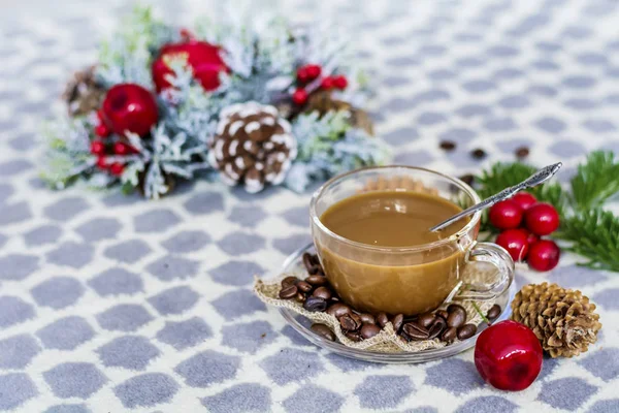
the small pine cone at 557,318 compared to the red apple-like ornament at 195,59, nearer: small pine cone
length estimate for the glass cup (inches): 5
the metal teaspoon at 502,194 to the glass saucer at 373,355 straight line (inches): 5
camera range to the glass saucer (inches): 24
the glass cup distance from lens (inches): 23
